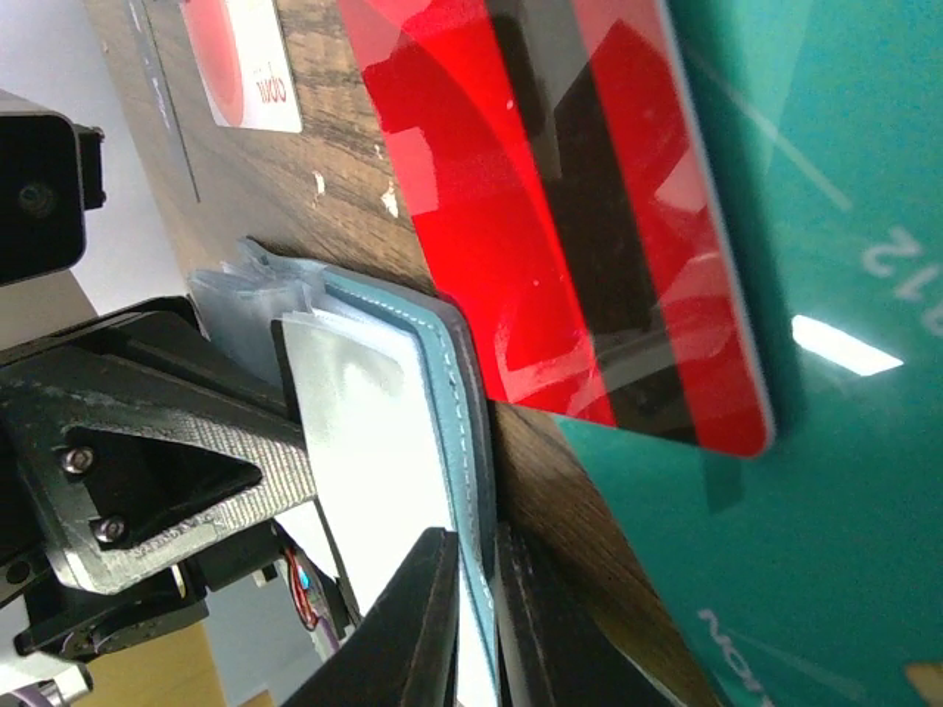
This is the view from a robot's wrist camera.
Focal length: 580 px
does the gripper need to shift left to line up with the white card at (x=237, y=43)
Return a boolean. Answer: True
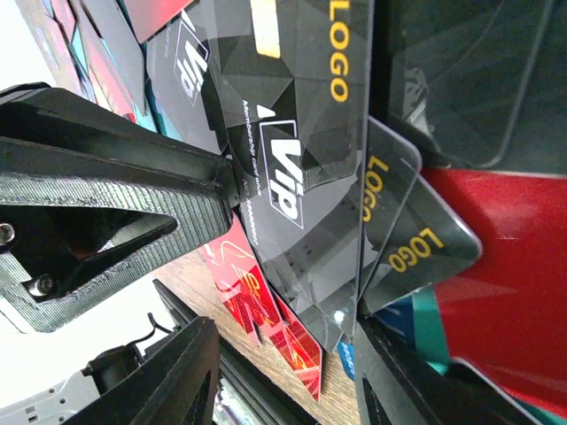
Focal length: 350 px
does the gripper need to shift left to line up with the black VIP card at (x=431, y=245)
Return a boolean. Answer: False
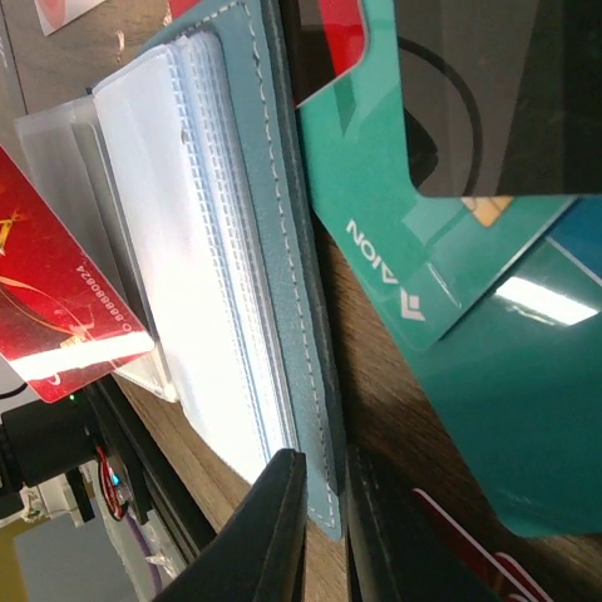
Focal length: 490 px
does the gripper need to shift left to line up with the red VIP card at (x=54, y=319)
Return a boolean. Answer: True
